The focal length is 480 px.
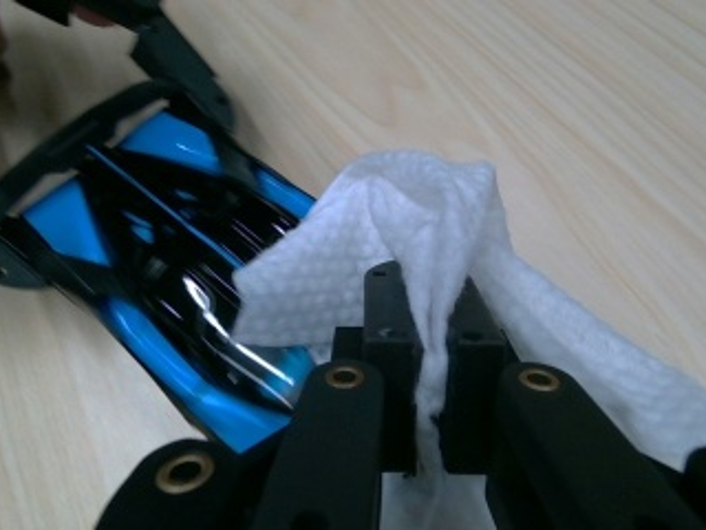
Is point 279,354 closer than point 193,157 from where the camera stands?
Yes

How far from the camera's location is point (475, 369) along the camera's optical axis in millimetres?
71

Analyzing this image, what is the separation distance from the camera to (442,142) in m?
0.17

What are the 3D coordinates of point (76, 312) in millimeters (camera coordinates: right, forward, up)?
(-86, 151, -15)

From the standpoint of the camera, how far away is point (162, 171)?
0.459 feet

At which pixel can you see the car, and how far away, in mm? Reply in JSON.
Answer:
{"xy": [153, 274], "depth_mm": 124}

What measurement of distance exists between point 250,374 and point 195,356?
0.03 metres

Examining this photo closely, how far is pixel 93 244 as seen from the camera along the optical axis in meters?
0.13

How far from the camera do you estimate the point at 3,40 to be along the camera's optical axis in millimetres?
202

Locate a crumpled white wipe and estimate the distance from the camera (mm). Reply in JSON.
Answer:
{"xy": [393, 221], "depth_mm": 92}

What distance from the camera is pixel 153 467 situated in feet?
0.18

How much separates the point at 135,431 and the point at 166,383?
0.03 meters

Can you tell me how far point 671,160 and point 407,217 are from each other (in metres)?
0.13

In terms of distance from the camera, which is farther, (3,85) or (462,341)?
(3,85)

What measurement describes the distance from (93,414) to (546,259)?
13.9cm

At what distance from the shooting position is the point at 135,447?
0.13m

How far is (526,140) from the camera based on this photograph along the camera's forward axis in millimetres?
171

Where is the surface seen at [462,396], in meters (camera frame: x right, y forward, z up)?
(0.017, 0.072, -0.020)

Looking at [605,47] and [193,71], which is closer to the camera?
[193,71]
